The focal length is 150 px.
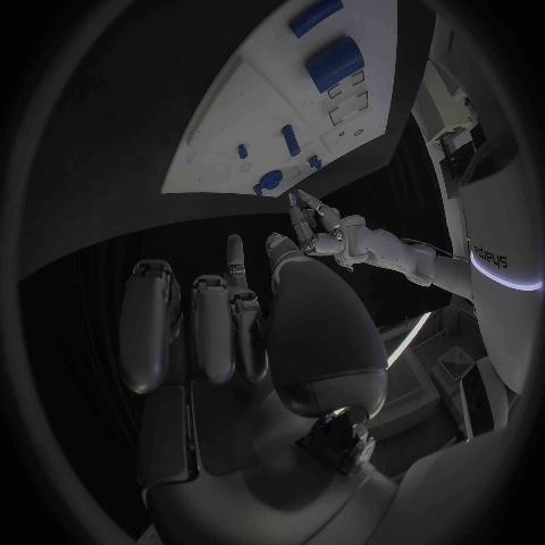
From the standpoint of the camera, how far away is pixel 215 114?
0.123 m

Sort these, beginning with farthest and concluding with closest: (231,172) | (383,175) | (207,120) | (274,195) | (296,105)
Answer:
(383,175) → (274,195) → (231,172) → (296,105) → (207,120)

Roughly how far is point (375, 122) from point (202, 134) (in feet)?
1.128

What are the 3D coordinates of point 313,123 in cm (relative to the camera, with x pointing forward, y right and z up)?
(20.7, 7.7, 20.3)

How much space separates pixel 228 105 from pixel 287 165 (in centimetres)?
22.8

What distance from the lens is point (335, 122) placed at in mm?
188

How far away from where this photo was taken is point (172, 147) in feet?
0.500

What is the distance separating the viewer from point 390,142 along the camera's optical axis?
1.084ft

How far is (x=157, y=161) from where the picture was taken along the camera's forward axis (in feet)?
0.518

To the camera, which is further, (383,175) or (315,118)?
(383,175)

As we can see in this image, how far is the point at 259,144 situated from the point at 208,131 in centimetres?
9.1

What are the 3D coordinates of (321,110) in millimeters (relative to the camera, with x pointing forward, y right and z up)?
(182, 84, 205)

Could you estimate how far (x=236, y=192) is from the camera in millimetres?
355

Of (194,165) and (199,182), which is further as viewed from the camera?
(199,182)

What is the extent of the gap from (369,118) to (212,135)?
0.297 meters

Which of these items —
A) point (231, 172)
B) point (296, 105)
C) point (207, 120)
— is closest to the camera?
point (207, 120)

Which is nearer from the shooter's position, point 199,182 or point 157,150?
point 157,150

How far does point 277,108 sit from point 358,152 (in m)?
0.368

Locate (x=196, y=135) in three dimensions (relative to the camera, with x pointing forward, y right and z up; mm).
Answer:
(138, -83, 126)

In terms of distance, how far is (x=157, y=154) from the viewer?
148mm

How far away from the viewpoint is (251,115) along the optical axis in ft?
0.478

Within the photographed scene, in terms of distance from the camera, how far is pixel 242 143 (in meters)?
0.188

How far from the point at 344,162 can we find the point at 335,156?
0.374 feet
